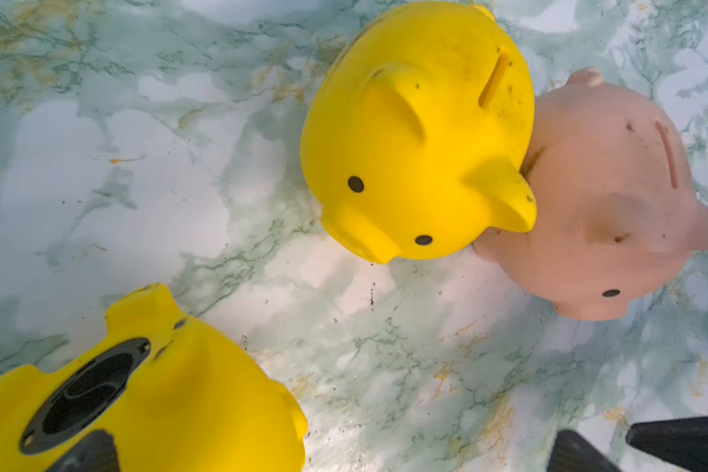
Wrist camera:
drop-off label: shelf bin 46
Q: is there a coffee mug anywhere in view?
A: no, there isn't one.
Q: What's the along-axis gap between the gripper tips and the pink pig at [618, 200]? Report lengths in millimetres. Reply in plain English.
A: Looks like 114 mm.
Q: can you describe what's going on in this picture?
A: three piggy banks are seen from above, two yellow and one pink. a yellow one and the pink one sit next to each other, while the other yellow one lies on its side at the lower left with its dark plug showing. dark gripper tips poke in along the bottom edge.
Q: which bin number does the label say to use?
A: the label says bin 46.
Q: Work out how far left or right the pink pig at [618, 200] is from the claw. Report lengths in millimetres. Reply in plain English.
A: 130 mm right, roughly.
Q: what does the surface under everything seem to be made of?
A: it looks like marble, or something printed to look like it.
